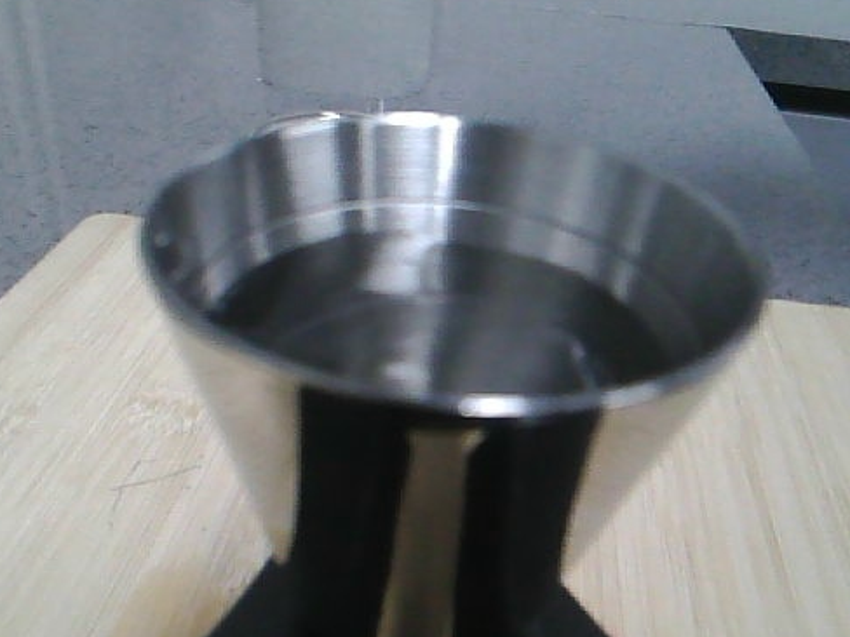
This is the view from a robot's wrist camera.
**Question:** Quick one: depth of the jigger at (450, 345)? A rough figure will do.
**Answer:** It's 86 millimetres away.

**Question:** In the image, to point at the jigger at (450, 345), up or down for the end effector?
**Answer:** Move the hand up.

